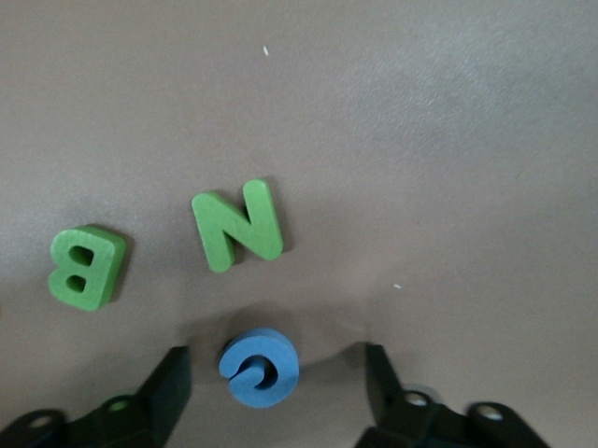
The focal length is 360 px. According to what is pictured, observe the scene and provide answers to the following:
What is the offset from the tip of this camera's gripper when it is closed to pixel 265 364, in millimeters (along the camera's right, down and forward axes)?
(-4, -1, -13)

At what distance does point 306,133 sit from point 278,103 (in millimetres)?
16

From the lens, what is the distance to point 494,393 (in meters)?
0.153

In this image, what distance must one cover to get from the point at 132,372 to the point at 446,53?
182mm

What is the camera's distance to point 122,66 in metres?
0.137

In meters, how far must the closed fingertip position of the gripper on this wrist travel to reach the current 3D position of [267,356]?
0.021

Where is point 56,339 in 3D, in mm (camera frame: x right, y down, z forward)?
(-105, 49, 154)

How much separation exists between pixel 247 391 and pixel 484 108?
14.5cm

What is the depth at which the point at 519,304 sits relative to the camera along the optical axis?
148 millimetres

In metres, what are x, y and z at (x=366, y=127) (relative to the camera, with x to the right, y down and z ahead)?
(0.025, -0.038, 0.139)

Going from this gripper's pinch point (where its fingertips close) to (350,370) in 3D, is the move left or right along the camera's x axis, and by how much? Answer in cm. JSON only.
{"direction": "right", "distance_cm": 3.2}

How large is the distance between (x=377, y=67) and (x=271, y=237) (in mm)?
76

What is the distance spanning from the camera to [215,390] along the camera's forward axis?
0.156 meters

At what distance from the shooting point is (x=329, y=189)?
143 mm

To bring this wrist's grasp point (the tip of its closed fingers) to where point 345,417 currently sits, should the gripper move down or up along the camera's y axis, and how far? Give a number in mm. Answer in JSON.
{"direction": "down", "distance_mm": 24}

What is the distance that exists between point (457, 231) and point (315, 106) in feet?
0.245

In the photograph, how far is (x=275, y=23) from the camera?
0.134 meters

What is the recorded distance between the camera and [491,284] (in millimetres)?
147

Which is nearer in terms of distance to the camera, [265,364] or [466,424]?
[466,424]

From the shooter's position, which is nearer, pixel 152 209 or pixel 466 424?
pixel 466 424

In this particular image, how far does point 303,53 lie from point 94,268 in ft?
0.379

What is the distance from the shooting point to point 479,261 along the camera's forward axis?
14.6 cm

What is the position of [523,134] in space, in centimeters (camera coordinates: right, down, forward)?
(8.6, -3.5, 13.8)

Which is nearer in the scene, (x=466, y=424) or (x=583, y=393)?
(x=466, y=424)

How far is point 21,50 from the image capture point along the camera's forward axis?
13.7 cm
